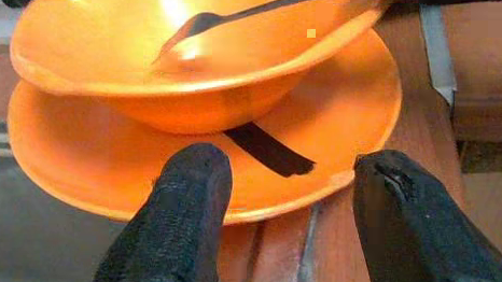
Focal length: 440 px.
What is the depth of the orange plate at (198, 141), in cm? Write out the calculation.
Physical span ≈ 17.5 cm
Endpoints: (23, 167), (398, 113)
Apparent span = sqrt((398 - 23)^2 + (167 - 113)^2) = 379 px
Depth = focal length * physical span / apparent span = 440 * 17.5 / 379 = 20.3 cm
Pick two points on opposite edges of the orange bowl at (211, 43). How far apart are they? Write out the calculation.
Physical span ≈ 14.6 cm
Endpoints: (35, 85), (387, 3)
Apparent span = sqrt((387 - 35)^2 + (85 - 3)^2) = 361 px
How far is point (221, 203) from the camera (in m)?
0.09
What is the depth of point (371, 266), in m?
0.09
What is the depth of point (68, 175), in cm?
19.1
